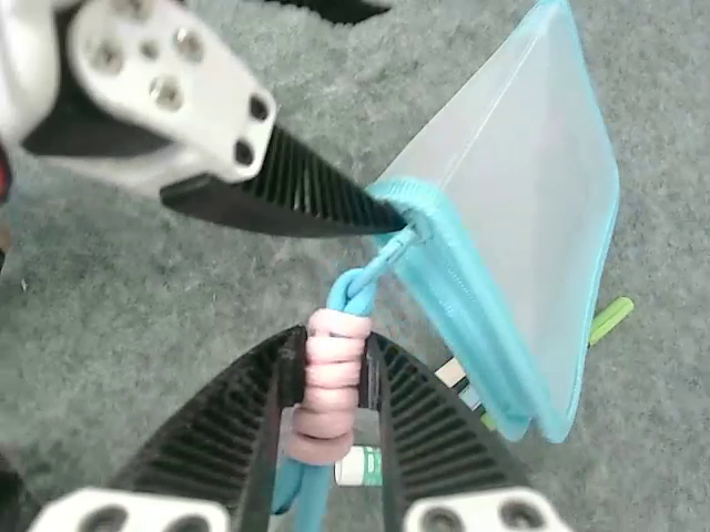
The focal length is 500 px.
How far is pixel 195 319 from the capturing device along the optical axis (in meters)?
0.269

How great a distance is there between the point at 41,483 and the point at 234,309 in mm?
124

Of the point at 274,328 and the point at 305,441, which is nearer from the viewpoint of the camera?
the point at 305,441

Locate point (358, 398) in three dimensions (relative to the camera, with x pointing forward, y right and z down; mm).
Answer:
(131, 2, 36)

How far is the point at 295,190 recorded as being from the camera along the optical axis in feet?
0.412

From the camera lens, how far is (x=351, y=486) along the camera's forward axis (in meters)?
0.278

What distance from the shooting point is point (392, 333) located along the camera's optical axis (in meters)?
0.293

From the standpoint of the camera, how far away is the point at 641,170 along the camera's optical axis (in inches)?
13.37

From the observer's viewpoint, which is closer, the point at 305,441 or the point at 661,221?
the point at 305,441

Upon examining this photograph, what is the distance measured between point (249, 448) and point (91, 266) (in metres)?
0.207

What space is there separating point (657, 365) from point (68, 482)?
0.351 m

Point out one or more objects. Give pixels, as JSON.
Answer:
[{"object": "pouch", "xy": [521, 188]}]

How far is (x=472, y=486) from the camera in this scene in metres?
0.082

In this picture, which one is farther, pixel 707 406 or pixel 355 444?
pixel 707 406

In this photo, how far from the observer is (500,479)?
83 mm

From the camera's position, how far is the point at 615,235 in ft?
1.085

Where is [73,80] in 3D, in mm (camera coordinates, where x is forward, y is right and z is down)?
(81, -44, -29)

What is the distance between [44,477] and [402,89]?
0.285 metres
